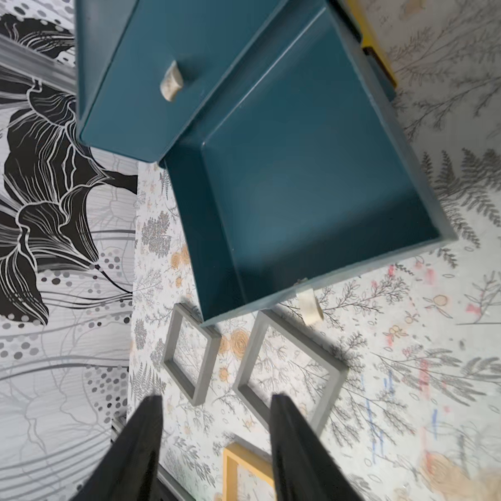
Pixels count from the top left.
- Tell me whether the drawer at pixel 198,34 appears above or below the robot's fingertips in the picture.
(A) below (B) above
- (B) above
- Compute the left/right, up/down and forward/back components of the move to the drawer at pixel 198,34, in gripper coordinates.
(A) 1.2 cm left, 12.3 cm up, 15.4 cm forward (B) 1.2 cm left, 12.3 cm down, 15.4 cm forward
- (A) 1.2 cm left, 12.3 cm up, 15.4 cm forward
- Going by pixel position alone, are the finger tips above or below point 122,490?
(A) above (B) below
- (A) above
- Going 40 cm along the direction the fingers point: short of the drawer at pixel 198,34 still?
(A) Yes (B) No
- (B) No
